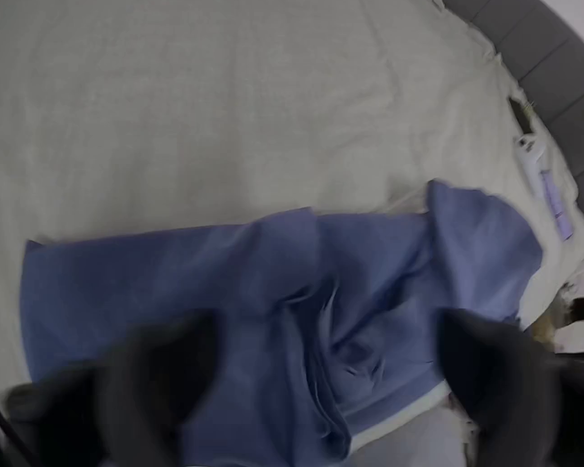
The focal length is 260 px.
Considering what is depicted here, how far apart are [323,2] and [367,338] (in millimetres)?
479

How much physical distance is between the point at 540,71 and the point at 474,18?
0.331m

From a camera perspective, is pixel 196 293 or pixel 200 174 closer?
pixel 196 293

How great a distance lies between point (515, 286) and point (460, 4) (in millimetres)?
1014

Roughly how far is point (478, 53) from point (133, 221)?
0.834 metres

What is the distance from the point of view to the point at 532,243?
0.566 feet

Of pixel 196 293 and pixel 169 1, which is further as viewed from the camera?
pixel 169 1

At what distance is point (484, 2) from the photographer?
16.66 inches

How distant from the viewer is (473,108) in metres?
0.327

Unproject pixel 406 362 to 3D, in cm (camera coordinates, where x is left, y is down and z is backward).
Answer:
(-7.2, 9.0, -14.8)

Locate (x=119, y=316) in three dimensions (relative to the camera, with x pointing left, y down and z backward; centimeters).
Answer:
(9.9, 5.0, -12.2)

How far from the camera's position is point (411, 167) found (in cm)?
24.2

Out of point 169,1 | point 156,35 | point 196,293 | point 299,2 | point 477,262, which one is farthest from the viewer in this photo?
point 299,2

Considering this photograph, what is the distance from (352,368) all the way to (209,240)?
10.9 cm

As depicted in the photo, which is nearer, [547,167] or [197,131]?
[197,131]

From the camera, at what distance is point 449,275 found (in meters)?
0.153

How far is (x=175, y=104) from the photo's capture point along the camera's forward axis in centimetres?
18.5

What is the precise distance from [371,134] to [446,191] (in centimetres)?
10.4

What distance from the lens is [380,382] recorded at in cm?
14.3

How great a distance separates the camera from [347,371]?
13.7 cm

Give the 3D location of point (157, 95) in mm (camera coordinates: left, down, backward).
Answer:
(122, -113, -182)

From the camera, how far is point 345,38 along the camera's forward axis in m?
0.283

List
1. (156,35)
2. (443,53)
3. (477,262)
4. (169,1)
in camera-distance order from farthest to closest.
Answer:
1. (443,53)
2. (169,1)
3. (156,35)
4. (477,262)
